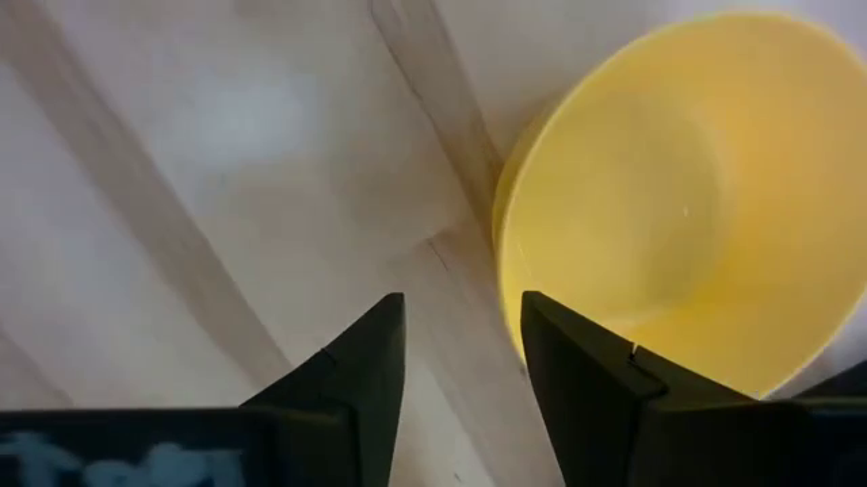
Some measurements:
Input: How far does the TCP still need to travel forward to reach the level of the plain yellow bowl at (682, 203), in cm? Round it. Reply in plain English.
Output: In the pointing direction, the distance still to close between the jaws and the plain yellow bowl at (682, 203) is 7 cm.
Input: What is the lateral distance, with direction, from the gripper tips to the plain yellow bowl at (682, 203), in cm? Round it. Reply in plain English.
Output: Centering the tool tip on the plain yellow bowl at (682, 203) calls for a sideways translation of 9 cm to the right.
